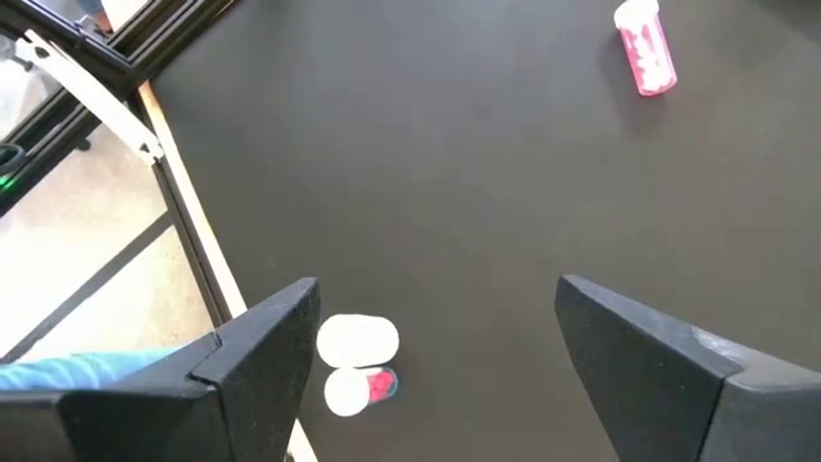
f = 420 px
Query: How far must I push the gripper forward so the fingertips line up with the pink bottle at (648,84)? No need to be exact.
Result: About 8 in, forward only.
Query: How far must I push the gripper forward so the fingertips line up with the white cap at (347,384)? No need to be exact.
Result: About 4 in, forward only.
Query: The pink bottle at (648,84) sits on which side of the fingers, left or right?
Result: I'm going with right.
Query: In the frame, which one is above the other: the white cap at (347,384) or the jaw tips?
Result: In the frame, the jaw tips are above the white cap at (347,384).
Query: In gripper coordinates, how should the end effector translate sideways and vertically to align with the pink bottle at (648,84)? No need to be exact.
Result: Move the gripper 6 in to the right and 2 in up.
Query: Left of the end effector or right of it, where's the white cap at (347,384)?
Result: Left, that's it.
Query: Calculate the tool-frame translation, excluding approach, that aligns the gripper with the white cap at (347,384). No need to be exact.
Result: In the gripper's frame, pointing the fingers straight at the white cap at (347,384) calls for a shift of 2 in to the left and 5 in down.
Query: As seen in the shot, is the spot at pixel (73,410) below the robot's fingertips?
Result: Yes.
